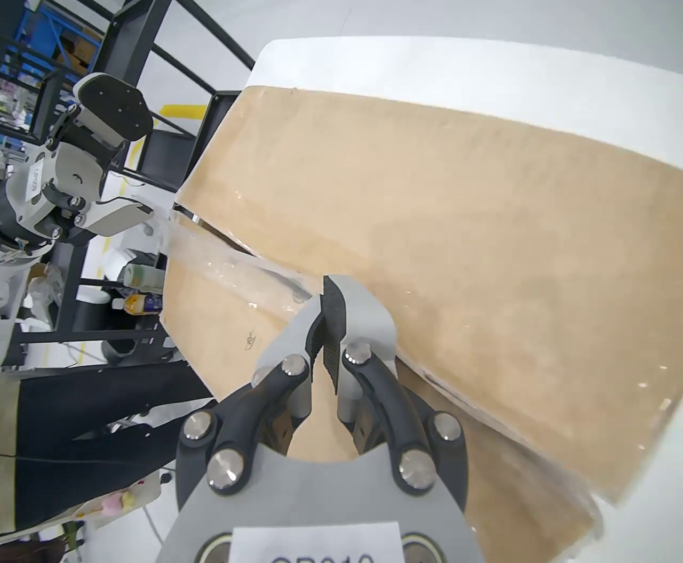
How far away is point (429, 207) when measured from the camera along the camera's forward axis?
0.401 feet

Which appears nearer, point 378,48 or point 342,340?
point 342,340

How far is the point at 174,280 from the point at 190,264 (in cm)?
3.1

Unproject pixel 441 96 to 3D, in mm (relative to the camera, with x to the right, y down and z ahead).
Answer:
(123, -213, 292)

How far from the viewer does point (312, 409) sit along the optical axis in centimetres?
14.6

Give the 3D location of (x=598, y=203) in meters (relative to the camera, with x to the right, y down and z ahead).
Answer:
(0.101, -0.029, 0.092)

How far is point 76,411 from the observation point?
21.94 inches

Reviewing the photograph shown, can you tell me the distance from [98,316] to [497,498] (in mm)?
1244

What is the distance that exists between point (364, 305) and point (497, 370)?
0.055m

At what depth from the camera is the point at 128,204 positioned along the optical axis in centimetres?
18.2

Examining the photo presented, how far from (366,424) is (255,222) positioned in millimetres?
143

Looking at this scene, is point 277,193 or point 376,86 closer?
point 277,193

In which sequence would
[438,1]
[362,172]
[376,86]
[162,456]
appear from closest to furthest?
1. [362,172]
2. [376,86]
3. [162,456]
4. [438,1]

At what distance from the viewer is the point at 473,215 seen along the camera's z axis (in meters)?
0.112

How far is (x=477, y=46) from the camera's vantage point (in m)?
0.275

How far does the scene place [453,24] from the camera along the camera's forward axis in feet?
2.864

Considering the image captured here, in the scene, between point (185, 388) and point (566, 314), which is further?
point (185, 388)

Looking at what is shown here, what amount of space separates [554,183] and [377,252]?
7.9 centimetres

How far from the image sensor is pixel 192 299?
0.702ft

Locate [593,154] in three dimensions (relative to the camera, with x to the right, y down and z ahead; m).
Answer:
(0.104, -0.050, 0.096)

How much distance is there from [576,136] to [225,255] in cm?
20.7

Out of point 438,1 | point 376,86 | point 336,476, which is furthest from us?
point 438,1

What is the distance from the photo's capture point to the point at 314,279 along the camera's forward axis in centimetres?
14.8
